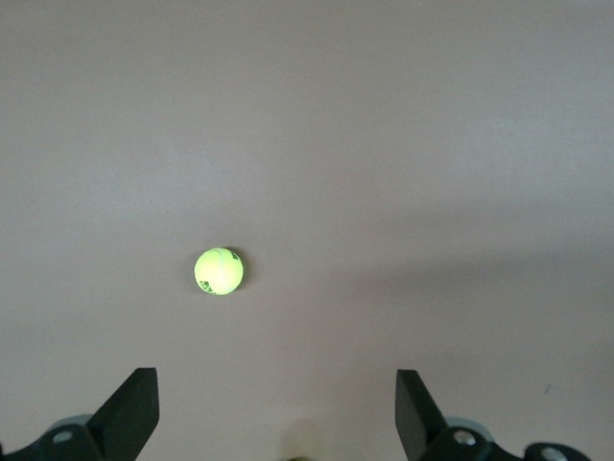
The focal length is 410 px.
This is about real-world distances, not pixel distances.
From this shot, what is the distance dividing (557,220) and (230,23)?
0.564 metres

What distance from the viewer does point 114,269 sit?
615mm

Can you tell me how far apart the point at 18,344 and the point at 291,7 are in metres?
0.663

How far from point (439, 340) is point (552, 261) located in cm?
21.0

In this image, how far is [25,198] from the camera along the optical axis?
0.606 metres

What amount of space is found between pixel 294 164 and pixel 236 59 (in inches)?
6.84

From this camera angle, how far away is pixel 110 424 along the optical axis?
0.113 m

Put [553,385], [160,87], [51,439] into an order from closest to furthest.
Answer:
[51,439] < [160,87] < [553,385]

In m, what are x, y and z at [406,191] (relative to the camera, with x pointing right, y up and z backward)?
(0.148, 0.057, -0.606)

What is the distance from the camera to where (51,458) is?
0.095 meters

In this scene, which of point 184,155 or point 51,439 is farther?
point 184,155

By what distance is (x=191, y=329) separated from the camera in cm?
62.3

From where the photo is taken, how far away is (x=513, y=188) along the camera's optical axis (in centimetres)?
60.6

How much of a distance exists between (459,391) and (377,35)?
1.821 feet

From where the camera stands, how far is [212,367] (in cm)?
62.8

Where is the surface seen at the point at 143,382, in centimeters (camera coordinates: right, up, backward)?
(-5.6, -5.2, -13.6)

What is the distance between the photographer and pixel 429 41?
58.9 cm

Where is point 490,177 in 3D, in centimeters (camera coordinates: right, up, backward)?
(27.3, 7.9, -60.5)

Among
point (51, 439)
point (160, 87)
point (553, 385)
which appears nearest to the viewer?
point (51, 439)

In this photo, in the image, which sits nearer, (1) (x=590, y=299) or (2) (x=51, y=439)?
(2) (x=51, y=439)

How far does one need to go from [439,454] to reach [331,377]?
55.8cm

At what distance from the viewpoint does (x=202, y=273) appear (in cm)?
57.5
